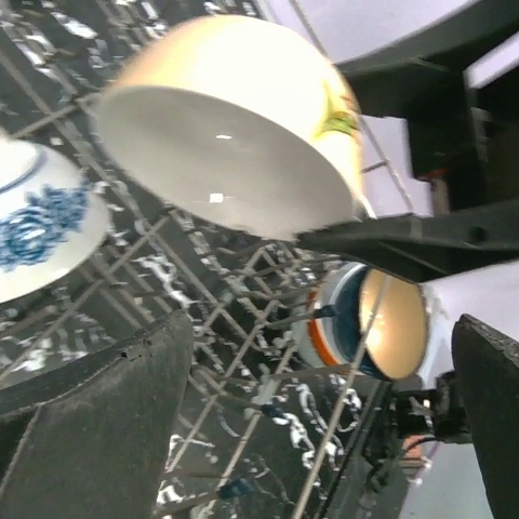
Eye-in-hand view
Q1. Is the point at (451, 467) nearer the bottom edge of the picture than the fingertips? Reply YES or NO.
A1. YES.

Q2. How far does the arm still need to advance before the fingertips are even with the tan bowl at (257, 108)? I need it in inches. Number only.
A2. 2.1

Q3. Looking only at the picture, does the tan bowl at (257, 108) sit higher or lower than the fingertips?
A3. Higher.

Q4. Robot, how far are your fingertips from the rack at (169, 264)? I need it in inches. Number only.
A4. 12.5

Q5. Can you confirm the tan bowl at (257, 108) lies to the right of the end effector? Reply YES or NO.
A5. NO.

